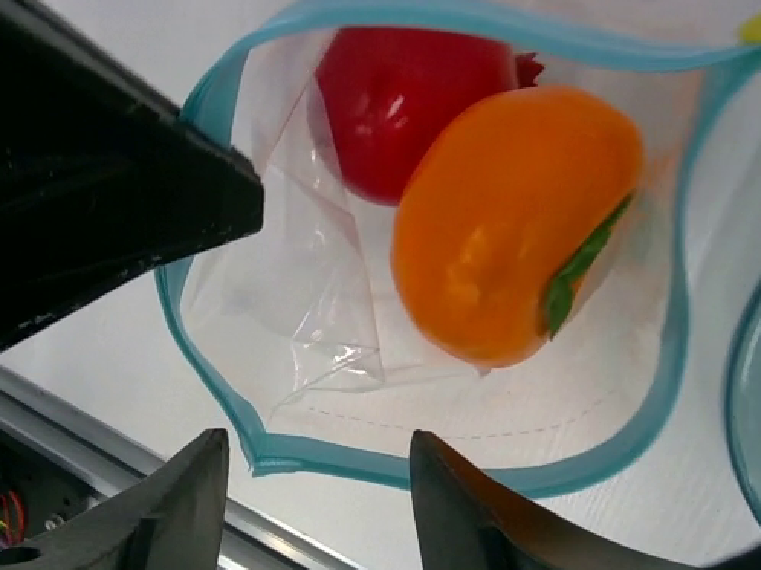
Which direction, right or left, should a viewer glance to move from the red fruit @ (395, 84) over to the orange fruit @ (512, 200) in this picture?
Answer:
right
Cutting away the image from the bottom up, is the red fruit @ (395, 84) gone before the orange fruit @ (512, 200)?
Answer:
no
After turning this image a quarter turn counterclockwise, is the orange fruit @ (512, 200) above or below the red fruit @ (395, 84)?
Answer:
above
